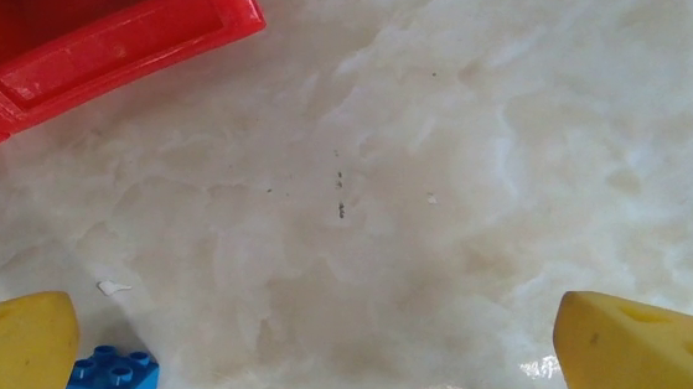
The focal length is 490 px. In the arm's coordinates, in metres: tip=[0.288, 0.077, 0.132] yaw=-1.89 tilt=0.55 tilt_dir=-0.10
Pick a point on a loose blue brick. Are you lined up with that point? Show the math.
Loose blue brick: at (109, 385)
Spot straight below the gripper: (351, 234)
Error right in the image ≈ -0.097 m
Error up in the image ≈ -0.058 m
Image right, in the arm's axes = (cos(yaw), sin(yaw)) = (cos(-1.89), sin(-1.89)) = (-0.314, -0.949)
Image up, in the arm's axes = (-sin(yaw), cos(yaw)) = (0.949, -0.314)
Move = error right * image right + error up * image up = -0.097 * (-0.314, -0.949) + (-0.058) * (0.949, -0.314) = (-0.025, 0.110) m
Target = tip + move = (0.288, 0.077) + (-0.025, 0.110) = (0.263, 0.187) m
Distance to move = sqrt((-0.025)^2 + 0.110^2) = 0.113 m
Lined up (within 0.02 m)? 0.113 >= 0.02, so no
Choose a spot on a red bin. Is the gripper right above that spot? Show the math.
Red bin: at (117, 42)
Spot straight below the gripper: (351, 234)
Error right in the image ≈ -0.088 m
Error up in the image ≈ 0.078 m
Image right, in the arm's axes = (cos(yaw), sin(yaw)) = (cos(-1.89), sin(-1.89)) = (-0.314, -0.949)
Image up, in the arm's axes = (-sin(yaw), cos(yaw)) = (0.949, -0.314)
Move = error right * image right + error up * image up = -0.088 * (-0.314, -0.949) + 0.078 * (0.949, -0.314) = (0.102, 0.059) m
Target = tip + move = (0.288, 0.077) + (0.102, 0.059) = (0.390, 0.136) m
Distance to move = sqrt(0.102^2 + 0.059^2) = 0.118 m
Lined up (within 0.02 m)? 0.118 >= 0.02, so no
